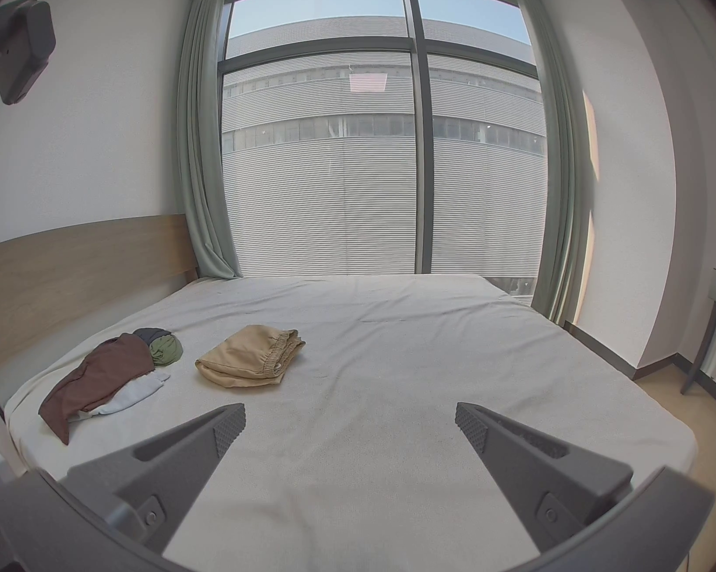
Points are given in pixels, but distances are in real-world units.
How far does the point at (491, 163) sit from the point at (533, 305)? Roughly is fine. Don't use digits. Three feet
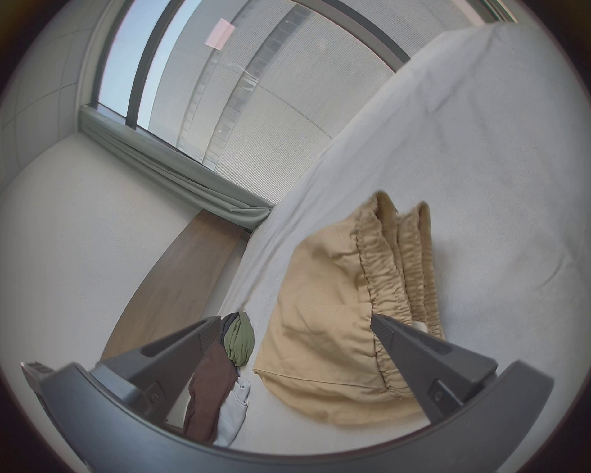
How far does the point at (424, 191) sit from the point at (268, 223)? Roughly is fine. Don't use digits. Three feet
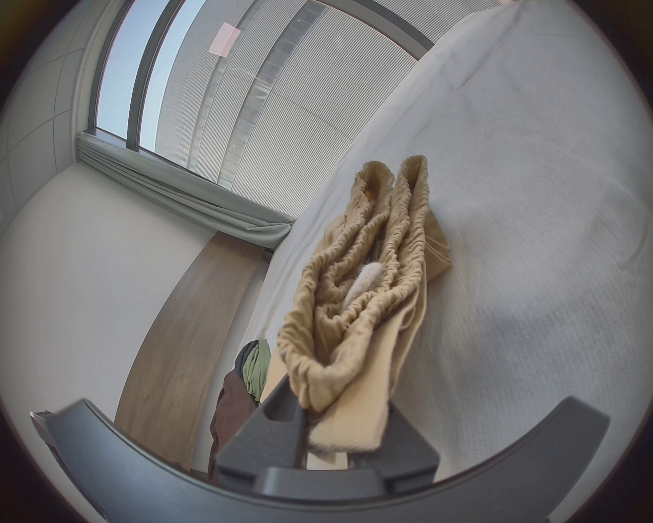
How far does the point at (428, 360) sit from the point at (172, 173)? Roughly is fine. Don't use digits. Five feet
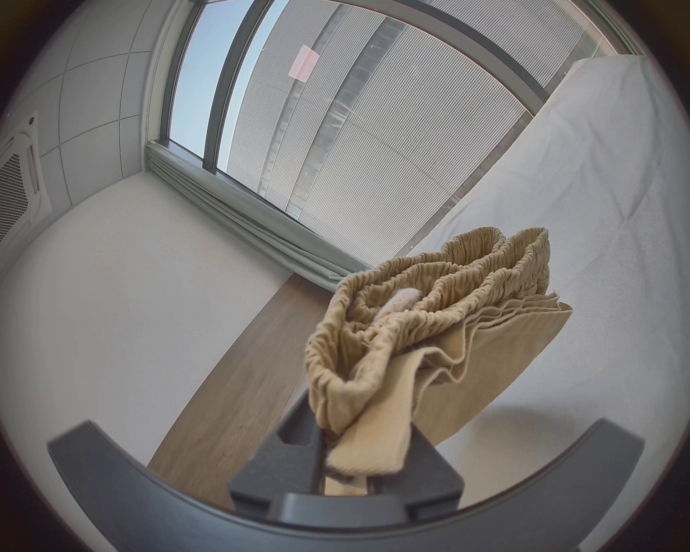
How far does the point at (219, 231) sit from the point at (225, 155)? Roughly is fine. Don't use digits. Two feet
